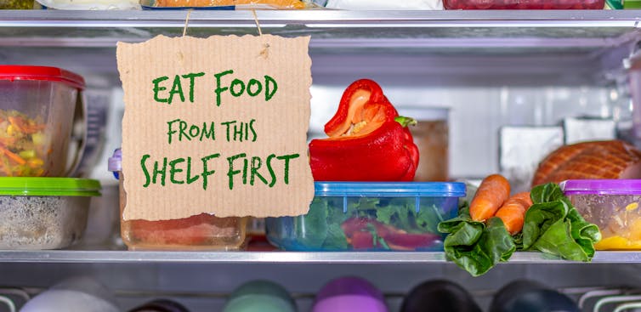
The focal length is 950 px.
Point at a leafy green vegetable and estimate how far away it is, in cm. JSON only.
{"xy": [536, 234], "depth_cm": 80.7}
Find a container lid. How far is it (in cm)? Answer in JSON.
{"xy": [388, 189], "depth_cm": 82.0}
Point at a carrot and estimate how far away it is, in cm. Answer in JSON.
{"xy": [489, 197], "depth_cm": 84.6}
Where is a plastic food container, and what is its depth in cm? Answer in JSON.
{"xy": [370, 218], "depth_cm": 82.5}
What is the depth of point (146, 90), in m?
0.808
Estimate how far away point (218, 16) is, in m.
0.821
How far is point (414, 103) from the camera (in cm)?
106.8
